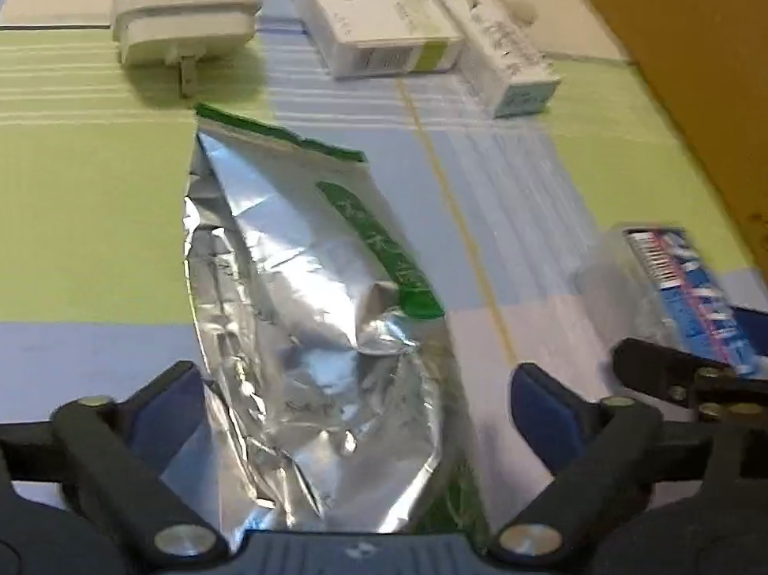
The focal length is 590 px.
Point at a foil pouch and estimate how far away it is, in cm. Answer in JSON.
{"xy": [337, 405], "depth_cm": 12.5}
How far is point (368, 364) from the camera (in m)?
0.13
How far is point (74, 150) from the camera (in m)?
0.22
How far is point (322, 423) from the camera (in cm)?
12.4
